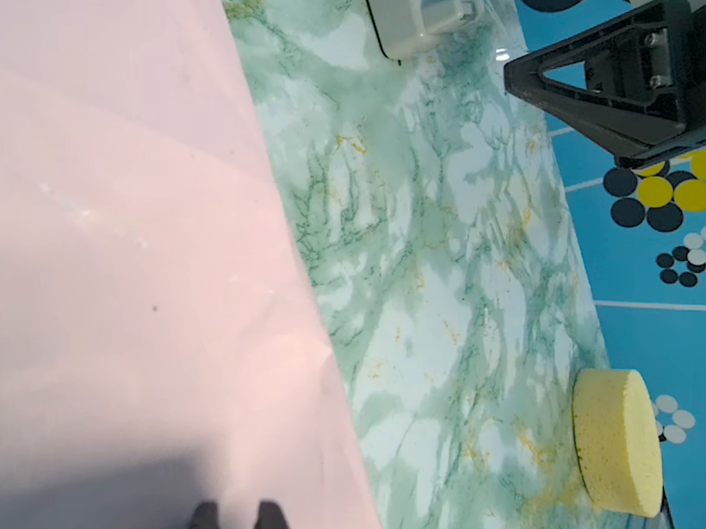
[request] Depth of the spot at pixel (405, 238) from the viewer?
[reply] Around 0.323 metres.
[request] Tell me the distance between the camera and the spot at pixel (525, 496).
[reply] Around 0.405 metres.
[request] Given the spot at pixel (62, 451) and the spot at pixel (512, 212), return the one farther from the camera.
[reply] The spot at pixel (512, 212).
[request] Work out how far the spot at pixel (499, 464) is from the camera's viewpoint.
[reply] Around 0.381 metres.
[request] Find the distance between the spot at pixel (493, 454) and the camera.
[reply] Around 0.375 metres.
